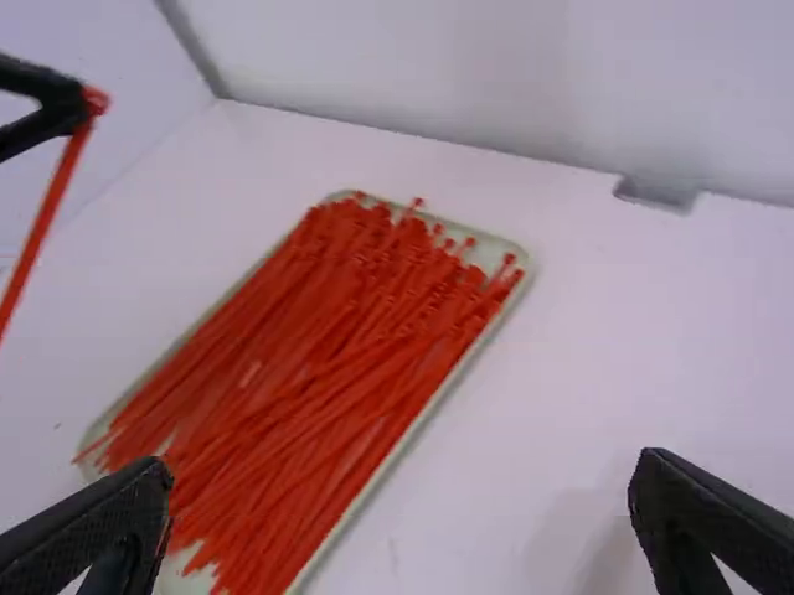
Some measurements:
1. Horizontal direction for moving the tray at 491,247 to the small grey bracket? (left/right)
right
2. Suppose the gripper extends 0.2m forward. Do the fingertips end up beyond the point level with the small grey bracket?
nope
